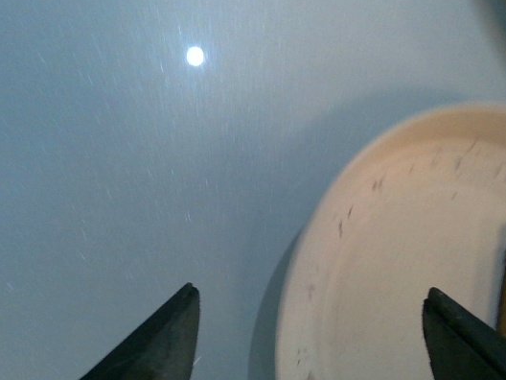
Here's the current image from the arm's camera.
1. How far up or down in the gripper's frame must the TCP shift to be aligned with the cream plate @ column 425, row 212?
2.7 centimeters down.
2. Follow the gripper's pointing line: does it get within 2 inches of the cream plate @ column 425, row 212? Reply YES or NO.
NO.
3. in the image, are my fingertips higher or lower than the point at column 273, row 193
Lower.
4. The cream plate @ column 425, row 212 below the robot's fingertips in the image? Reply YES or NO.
NO.
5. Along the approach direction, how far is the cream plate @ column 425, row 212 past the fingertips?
9.4 centimeters.
